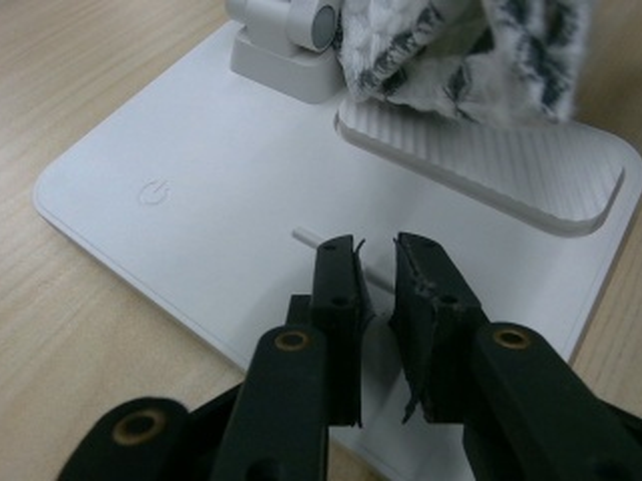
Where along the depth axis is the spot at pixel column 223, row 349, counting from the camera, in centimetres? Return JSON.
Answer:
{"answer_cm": 11.5}
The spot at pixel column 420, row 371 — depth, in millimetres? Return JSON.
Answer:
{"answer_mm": 78}
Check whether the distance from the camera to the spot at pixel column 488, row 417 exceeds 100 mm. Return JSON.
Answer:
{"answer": false}
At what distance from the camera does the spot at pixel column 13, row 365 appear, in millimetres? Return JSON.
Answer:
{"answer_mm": 131}
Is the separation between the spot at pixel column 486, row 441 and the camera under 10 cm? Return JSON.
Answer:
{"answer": true}
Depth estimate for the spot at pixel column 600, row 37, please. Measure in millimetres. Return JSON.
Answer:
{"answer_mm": 191}
